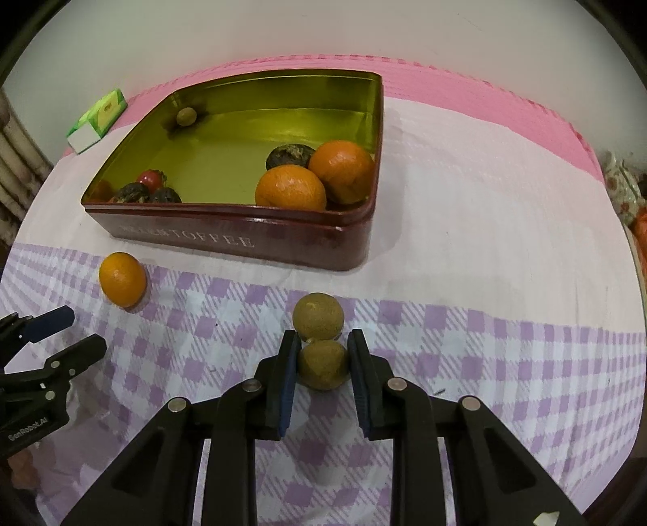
1. Any idea how far the point at x=321, y=123 is from the point at x=223, y=413 (cm)? Answer in JSON.
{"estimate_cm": 24}
2. From the viewpoint of this shot, is the point at x=224, y=132 under 40cm away? Answer in JSON.
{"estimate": true}
3. Need to know if the point at x=141, y=99 is further from the camera than the point at x=486, y=149. Answer in JSON.
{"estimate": true}
4. Estimate depth: the point at x=321, y=123. (Unit: cm) Answer in JSON.
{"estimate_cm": 21}
5. From where the camera sits, does the point at x=195, y=160 lie nearer than the point at x=223, y=413? Answer in JSON.
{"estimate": false}
6. If I'm looking through this camera, how far away is the point at x=302, y=85 (cm)? Answer in JSON.
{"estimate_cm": 19}
7. Length of the straight line joining the point at x=141, y=99 and the point at x=195, y=160 (cm)? Answer in JSON.
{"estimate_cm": 40}
